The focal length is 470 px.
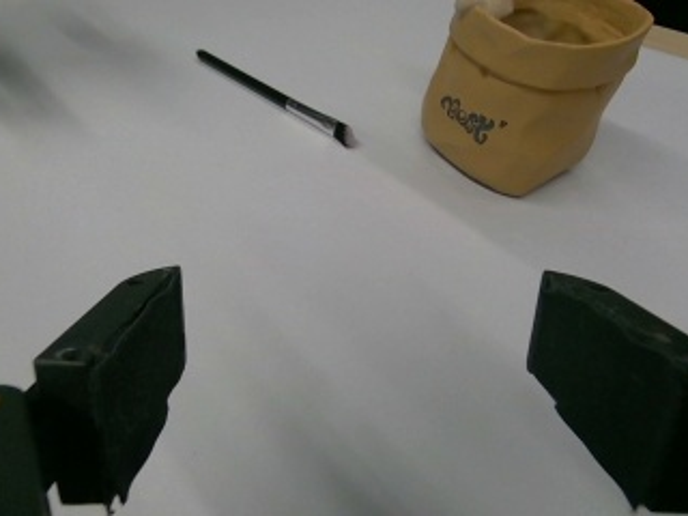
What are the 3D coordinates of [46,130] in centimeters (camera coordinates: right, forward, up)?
(-18.6, 27.7, 8.0)

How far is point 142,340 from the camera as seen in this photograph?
0.074 m

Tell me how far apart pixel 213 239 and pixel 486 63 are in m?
0.142

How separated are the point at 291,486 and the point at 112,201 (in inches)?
6.67

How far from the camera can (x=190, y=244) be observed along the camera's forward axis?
215 mm

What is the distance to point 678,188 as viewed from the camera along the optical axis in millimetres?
240

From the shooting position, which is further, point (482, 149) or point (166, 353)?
point (482, 149)

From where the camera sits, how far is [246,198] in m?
0.234

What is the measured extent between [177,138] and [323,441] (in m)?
0.196

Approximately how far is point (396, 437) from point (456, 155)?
14.4cm

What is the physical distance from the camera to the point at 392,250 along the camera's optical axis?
0.694 feet

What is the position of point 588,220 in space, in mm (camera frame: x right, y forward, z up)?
(113, 225, 17)

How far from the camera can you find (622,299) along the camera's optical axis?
0.086m

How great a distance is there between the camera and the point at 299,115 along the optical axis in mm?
278

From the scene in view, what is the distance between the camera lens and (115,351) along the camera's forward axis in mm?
65

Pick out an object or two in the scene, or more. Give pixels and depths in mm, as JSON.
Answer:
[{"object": "brush", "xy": [276, 97], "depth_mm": 288}, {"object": "pouch", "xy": [529, 91], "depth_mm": 196}]

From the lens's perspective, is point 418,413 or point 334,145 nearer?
point 418,413

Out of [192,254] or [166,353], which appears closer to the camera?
[166,353]
